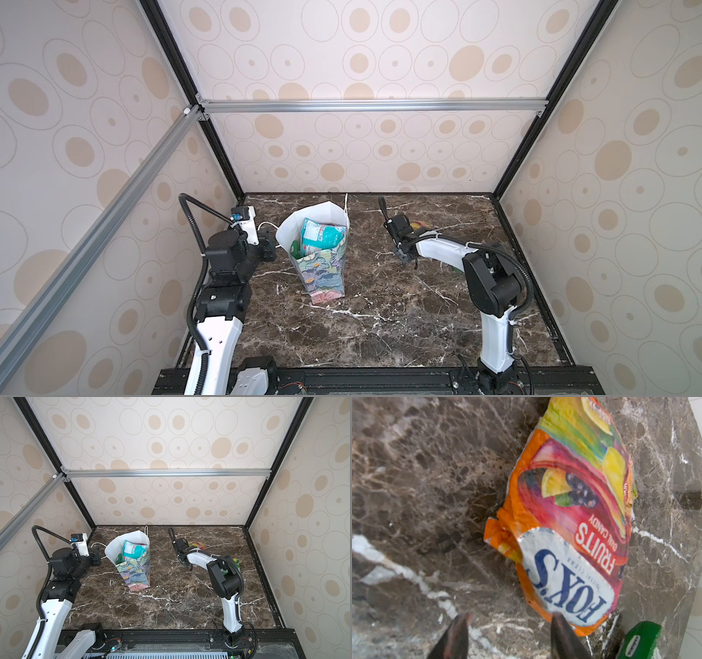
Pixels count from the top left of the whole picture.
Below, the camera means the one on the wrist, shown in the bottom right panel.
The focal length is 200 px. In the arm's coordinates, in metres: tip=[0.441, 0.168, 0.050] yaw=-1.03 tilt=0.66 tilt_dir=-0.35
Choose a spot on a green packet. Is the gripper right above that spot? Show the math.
Green packet: at (636, 655)
Spot straight below the gripper: (476, 592)
Error right in the image: about 0.155 m
Error up in the image: about -0.088 m
Image right, in the arm's axes = (cos(yaw), sin(yaw)) = (cos(-1.03), sin(-1.03)) = (0.515, -0.857)
Image up, in the arm's axes = (-sin(yaw), cos(yaw)) = (0.857, 0.515)
Move = error right * image right + error up * image up = 0.155 * (0.515, -0.857) + (-0.088) * (0.857, 0.515) = (0.004, -0.178) m
Target = tip + move = (0.441, 0.168) + (0.004, -0.178) = (0.445, -0.010) m
Distance to move = sqrt(0.004^2 + (-0.178)^2) = 0.178 m
Lined up (within 0.02 m)? 0.178 >= 0.02, so no
